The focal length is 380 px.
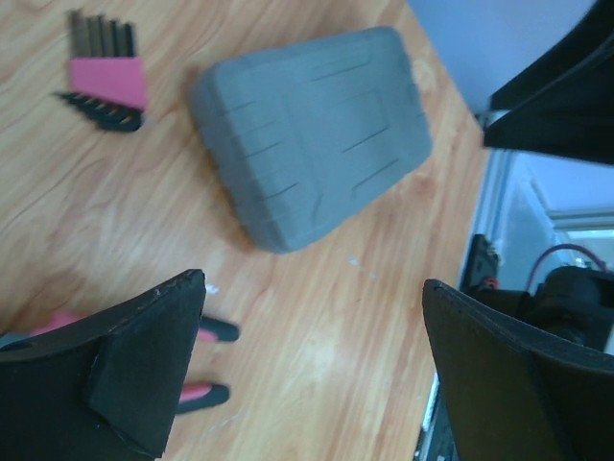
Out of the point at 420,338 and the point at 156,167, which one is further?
the point at 420,338

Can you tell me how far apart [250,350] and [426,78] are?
0.356m

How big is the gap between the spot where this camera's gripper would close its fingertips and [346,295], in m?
0.179

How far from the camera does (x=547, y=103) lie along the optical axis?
0.216m

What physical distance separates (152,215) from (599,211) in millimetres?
757

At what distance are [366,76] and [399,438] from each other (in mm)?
332

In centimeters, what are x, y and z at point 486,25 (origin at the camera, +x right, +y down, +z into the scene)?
(22.0, -26.3, 46.8)

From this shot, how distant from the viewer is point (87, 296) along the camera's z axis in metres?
0.191

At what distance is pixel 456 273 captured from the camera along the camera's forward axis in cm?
45.5

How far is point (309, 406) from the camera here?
0.288 meters

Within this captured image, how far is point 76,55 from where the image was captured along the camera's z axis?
7.48 inches

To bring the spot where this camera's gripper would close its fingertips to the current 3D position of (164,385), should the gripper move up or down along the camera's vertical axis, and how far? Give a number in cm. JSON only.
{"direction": "down", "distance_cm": 2.8}

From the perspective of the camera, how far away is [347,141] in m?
0.259

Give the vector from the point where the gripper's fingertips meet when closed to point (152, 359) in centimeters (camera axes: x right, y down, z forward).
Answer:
(-4.4, 1.7, -4.5)

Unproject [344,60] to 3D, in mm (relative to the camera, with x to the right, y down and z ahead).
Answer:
(22, -121, 261)

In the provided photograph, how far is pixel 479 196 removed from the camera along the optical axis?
510 mm

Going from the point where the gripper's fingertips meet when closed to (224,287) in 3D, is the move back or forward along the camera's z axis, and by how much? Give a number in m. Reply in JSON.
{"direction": "forward", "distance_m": 0.095}

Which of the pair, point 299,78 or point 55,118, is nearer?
point 55,118

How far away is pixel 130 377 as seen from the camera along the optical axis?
0.304 ft

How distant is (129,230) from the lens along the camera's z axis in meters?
0.206

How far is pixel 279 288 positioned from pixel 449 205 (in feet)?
0.884

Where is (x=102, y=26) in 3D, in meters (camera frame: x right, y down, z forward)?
(-0.113, -0.111, 0.199)

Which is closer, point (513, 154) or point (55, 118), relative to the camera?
point (55, 118)

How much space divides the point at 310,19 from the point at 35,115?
221 millimetres

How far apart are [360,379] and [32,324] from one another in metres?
0.248

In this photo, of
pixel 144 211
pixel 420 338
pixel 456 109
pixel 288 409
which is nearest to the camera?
pixel 144 211

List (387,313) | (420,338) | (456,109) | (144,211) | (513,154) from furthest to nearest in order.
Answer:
(513,154) → (456,109) → (420,338) → (387,313) → (144,211)
